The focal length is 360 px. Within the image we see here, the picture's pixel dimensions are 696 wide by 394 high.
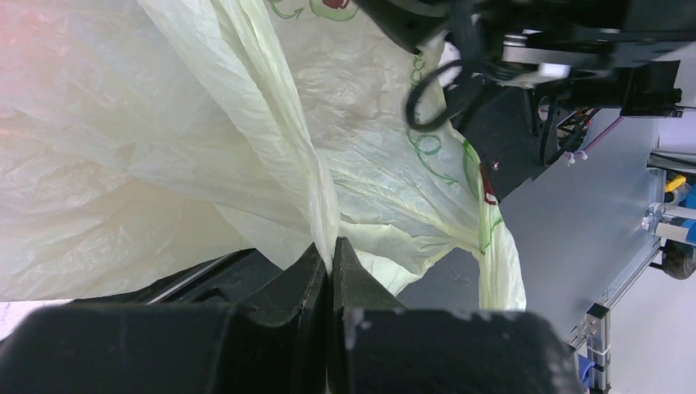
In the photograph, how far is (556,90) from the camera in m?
0.45

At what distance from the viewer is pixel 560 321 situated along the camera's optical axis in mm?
645

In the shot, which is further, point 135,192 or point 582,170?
point 582,170

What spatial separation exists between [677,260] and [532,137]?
1.58 metres

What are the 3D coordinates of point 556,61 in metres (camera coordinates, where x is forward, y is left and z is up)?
(0.147, -0.088, 0.059)

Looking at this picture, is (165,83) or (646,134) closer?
(165,83)

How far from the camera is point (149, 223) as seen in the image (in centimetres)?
25.1

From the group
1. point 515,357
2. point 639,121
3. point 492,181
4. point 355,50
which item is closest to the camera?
point 515,357

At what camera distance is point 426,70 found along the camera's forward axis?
26.4 cm

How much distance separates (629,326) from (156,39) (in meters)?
2.77

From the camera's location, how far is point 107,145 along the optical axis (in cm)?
22.9

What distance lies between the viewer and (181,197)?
10.08 inches

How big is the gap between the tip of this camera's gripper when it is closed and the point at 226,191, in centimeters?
12.2

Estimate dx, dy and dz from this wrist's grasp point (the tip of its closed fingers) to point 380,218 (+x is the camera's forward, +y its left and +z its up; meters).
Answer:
(0.088, -0.028, 0.005)

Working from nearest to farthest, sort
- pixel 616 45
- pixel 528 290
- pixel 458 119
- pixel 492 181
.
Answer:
pixel 616 45 < pixel 458 119 < pixel 492 181 < pixel 528 290

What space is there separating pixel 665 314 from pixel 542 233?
232.5 centimetres

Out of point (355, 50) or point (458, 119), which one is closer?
point (355, 50)

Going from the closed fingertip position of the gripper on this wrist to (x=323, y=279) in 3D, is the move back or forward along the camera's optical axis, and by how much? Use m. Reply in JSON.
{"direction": "back", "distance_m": 0.044}

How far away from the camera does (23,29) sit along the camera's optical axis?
0.647 ft

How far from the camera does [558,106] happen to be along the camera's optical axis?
0.46 metres

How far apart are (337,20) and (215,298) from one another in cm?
24.2

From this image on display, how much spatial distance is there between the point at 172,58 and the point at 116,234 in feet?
0.41

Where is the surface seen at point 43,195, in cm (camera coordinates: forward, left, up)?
(21.7, 18.8, 0.4)

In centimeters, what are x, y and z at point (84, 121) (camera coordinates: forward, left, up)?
(22.1, 16.5, 5.1)

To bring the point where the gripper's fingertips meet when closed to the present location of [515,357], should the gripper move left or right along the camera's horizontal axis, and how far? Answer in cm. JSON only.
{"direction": "right", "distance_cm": 2.0}

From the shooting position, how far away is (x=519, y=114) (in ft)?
1.43

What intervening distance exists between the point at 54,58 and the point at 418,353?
0.891 ft
